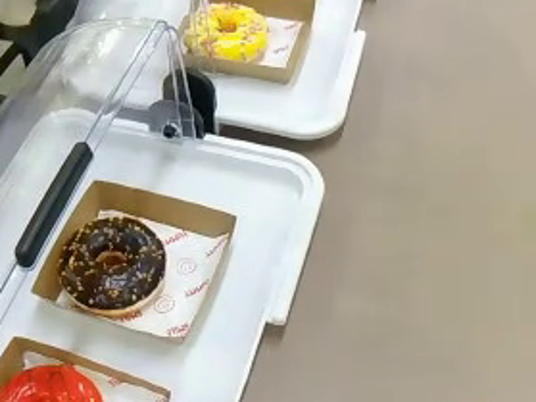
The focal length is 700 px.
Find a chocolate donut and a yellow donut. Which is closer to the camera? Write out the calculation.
Chocolate donut: pixel (112, 266), depth ≈ 59.1 cm
Yellow donut: pixel (231, 31), depth ≈ 76.2 cm
Compare the depths: 59.1 < 76.2
Closer: chocolate donut
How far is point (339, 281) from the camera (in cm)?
60.1
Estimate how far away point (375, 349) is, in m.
0.56
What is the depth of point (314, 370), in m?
0.56
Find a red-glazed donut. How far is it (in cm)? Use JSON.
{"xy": [48, 391], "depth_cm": 52.0}
